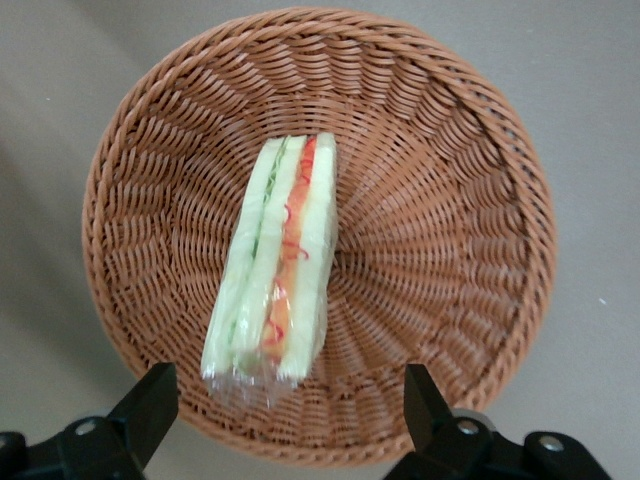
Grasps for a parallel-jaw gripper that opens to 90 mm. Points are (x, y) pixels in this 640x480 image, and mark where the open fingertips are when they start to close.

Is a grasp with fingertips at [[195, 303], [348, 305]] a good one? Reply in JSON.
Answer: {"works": true}

